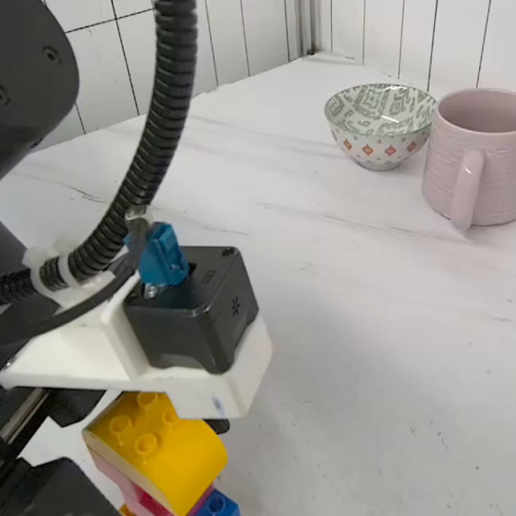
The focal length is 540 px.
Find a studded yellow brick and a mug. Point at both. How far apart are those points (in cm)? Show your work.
Studded yellow brick: at (163, 451), depth ≈ 23.3 cm
Mug: at (484, 147), depth ≈ 44.1 cm
Gap across the image ≈ 25.8 cm
Depth gap = 44.1 − 23.3 = 20.8 cm
Total distance = √(gap across the image² + depth gap²) = √(25.8² + 20.8²) = 33.1 cm
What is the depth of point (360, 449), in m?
0.33
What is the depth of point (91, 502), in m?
0.21
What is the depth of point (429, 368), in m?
0.38
